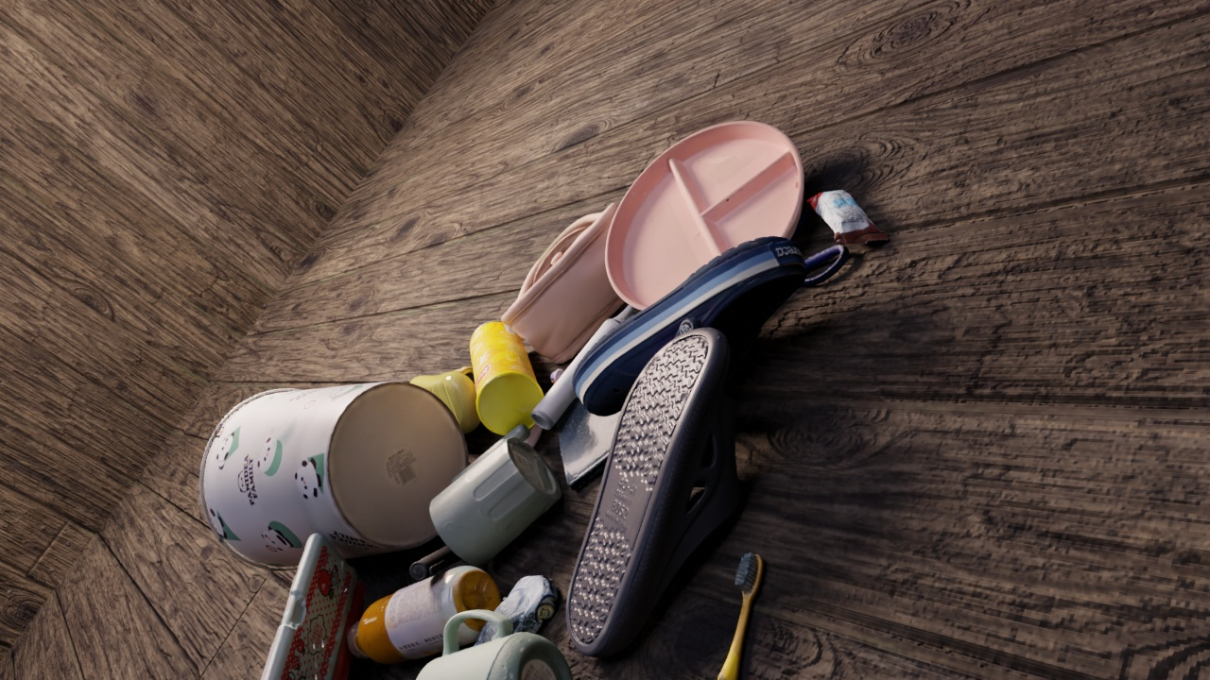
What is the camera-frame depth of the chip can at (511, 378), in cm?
100.2
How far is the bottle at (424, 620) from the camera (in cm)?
82.9
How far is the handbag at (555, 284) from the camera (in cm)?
108.2
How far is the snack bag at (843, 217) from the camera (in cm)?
77.2
